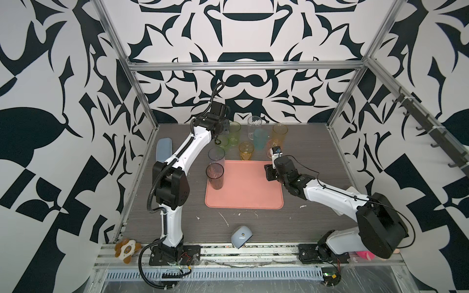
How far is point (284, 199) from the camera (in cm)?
90.4
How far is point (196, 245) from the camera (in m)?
0.78
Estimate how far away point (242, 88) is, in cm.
108.9
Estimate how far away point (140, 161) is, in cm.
111.8
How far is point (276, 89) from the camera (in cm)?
110.2
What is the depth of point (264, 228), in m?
0.83
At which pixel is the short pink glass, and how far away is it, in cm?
(273, 143), 106.4 cm
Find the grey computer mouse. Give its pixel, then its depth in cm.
(240, 235), 71.5 cm
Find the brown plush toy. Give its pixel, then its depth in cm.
(124, 249), 74.0 cm
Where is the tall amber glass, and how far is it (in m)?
(280, 130), 1.028 m
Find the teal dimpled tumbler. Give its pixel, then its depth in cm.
(260, 135), 105.9 cm
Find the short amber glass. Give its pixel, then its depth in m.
(246, 149), 1.076 m
